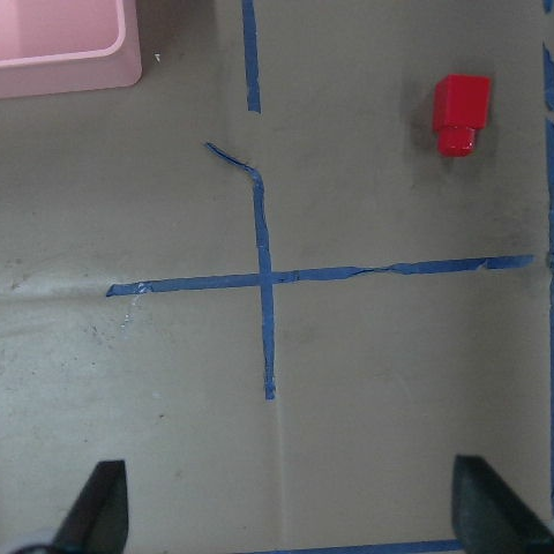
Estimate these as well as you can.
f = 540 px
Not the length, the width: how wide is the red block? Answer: ~3.7 cm
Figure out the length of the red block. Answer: ~5.8 cm
